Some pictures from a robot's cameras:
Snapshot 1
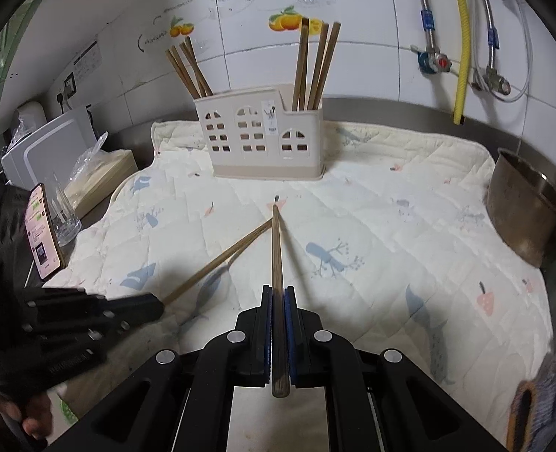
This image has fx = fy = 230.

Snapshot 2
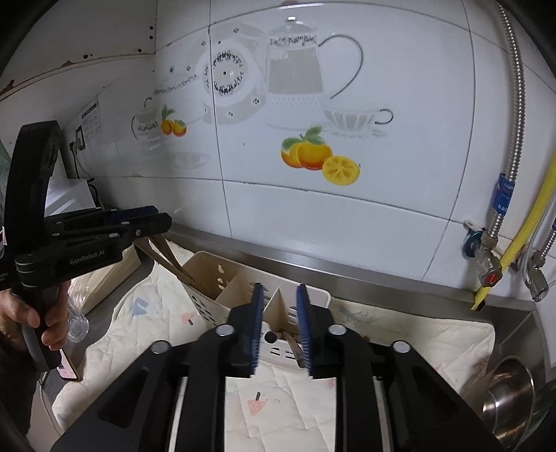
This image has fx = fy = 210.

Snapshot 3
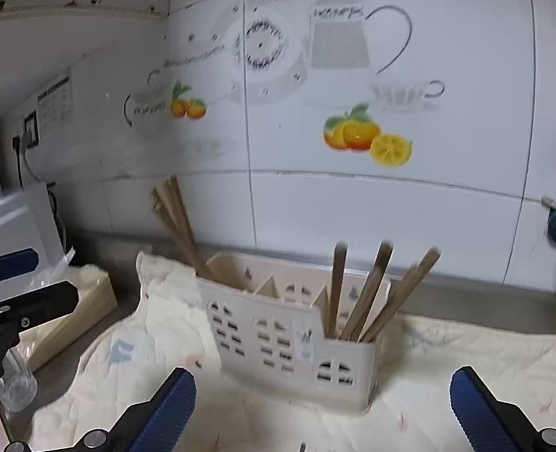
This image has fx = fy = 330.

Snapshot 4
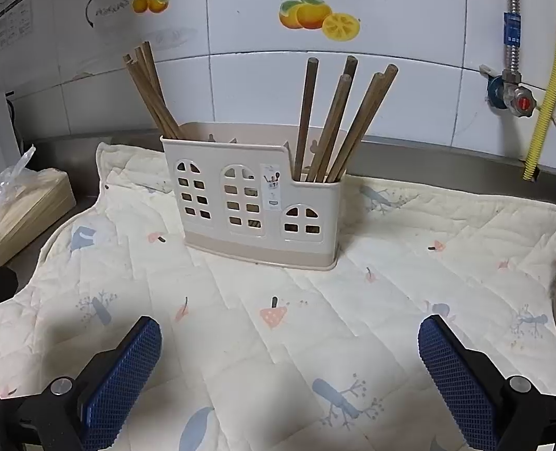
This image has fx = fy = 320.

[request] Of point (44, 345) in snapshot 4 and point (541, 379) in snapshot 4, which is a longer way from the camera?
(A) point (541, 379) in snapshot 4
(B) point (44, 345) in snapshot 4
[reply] B
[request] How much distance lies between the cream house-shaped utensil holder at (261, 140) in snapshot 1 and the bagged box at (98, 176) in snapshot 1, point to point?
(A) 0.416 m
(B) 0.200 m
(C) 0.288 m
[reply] A
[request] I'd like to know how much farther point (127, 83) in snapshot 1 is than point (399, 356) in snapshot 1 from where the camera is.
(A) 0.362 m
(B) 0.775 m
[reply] A
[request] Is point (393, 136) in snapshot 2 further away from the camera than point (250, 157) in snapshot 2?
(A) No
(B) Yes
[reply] A
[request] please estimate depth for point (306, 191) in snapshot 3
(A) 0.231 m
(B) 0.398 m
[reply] B
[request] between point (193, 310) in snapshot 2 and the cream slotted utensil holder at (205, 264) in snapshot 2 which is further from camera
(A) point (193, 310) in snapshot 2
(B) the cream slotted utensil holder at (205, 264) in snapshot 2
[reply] A
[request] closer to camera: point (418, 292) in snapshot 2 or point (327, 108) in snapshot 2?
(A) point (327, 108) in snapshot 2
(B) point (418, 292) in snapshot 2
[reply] A
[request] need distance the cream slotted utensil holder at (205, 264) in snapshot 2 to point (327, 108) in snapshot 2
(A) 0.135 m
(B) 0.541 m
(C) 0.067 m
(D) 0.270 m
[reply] D
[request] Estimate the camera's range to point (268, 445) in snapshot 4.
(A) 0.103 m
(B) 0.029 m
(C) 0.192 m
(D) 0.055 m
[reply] C
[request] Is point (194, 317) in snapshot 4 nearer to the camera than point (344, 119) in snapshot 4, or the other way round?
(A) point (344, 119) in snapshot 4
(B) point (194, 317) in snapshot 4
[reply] B
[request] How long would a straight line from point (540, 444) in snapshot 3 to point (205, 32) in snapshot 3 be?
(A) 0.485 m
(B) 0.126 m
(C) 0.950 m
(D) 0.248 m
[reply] A
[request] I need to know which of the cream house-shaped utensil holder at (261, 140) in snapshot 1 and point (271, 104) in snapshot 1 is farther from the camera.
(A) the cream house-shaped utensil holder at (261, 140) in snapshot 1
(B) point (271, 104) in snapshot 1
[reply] A
